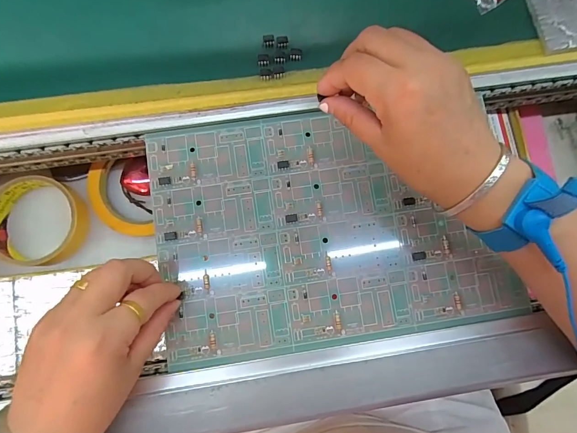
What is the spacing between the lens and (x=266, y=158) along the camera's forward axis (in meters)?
0.293

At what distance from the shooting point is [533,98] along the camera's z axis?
0.343 m

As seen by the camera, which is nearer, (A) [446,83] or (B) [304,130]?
(A) [446,83]

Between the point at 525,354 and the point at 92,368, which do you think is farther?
the point at 525,354

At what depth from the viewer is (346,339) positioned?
0.908ft

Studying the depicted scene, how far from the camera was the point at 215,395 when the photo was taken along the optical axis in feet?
0.851

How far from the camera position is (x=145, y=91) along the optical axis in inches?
11.21

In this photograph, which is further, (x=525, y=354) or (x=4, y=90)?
(x=4, y=90)

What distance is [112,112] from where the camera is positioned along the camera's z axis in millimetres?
284

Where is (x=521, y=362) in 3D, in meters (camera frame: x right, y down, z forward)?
(0.176, 0.110, 0.271)

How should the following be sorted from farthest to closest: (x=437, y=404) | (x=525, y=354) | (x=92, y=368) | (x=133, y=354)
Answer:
1. (x=437, y=404)
2. (x=525, y=354)
3. (x=133, y=354)
4. (x=92, y=368)

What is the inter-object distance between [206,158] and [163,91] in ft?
0.205

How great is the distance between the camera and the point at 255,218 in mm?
287

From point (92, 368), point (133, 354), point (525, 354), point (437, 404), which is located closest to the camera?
point (92, 368)

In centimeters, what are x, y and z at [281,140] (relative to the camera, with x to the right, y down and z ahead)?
(-0.6, -6.3, 29.6)

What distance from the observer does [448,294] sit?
284mm

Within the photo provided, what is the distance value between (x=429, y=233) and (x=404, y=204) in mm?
31

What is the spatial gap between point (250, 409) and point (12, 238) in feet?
0.954

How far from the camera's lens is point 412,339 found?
27.4 cm

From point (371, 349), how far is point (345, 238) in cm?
8.6

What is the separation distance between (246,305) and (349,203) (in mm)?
115

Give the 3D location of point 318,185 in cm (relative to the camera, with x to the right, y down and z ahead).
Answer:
(2.5, -2.6, 29.3)

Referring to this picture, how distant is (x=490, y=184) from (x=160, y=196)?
233mm
